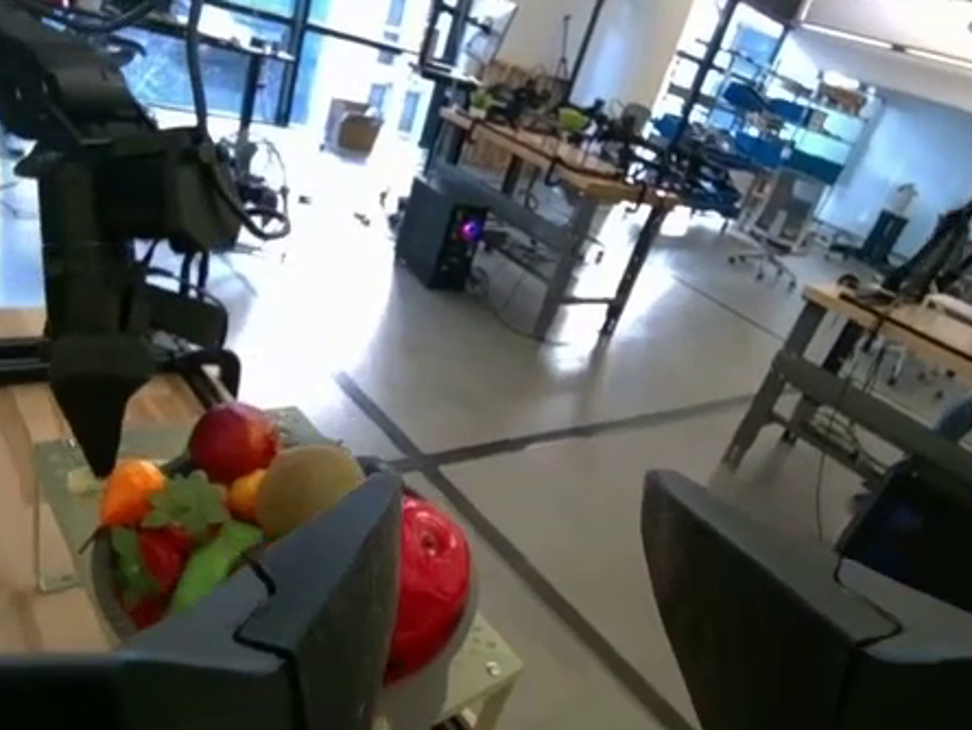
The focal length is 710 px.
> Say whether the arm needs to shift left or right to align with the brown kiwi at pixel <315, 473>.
Left, no doubt.
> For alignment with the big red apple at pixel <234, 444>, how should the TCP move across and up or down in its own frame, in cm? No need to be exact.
Shift 14 cm left and 11 cm down.
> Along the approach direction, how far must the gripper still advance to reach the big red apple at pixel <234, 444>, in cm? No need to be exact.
The big red apple at pixel <234, 444>: 27 cm.
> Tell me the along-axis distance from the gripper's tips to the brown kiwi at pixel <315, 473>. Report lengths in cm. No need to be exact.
Around 21 cm to go.
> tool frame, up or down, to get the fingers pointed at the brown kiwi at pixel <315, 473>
The gripper should go down.
